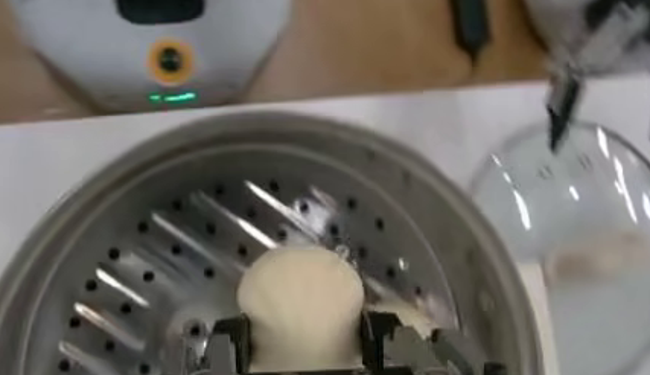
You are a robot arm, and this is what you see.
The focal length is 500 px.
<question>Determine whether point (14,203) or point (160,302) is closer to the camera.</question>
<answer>Point (160,302)</answer>
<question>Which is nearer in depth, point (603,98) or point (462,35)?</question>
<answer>Point (603,98)</answer>
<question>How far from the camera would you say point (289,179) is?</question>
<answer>Approx. 12.9 inches</answer>
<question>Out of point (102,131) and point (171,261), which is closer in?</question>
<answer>Point (171,261)</answer>
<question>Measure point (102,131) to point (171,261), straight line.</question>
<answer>Approx. 7.3 inches</answer>
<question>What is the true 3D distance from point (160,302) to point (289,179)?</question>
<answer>Approx. 4.4 inches</answer>
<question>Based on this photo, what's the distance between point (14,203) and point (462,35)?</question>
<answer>Approx. 51.8 inches</answer>
